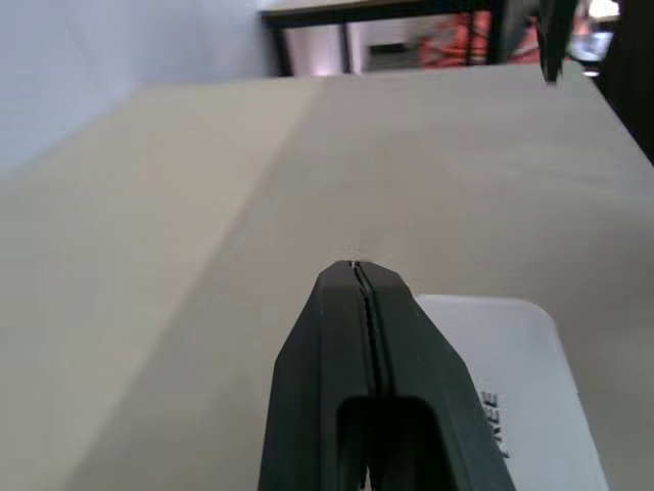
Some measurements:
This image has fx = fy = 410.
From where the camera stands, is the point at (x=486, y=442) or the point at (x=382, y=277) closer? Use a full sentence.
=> Comparing the point at (x=486, y=442) and the point at (x=382, y=277), the smaller distance from the camera belongs to the point at (x=486, y=442).
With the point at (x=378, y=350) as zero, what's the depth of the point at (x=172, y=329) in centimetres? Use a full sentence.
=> The range offset of the point at (x=172, y=329) beyond the point at (x=378, y=350) is 21.5cm.
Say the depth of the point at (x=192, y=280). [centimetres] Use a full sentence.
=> From where the picture was taken, the point at (x=192, y=280) is about 31.5cm away.
